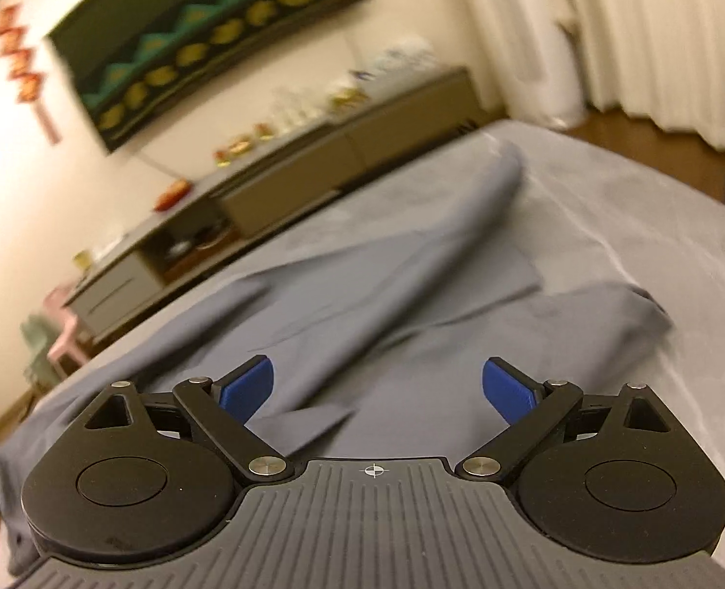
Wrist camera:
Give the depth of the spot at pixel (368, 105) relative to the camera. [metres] Close to 1.38 meters.
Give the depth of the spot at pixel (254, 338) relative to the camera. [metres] Close to 0.38 meters.
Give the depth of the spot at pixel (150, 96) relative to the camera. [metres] Close to 1.28 meters.
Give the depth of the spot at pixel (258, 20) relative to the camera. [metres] Close to 1.21 meters.
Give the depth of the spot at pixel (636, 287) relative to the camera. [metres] Close to 0.22 meters.
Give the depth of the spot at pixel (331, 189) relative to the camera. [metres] Close to 1.46 meters.
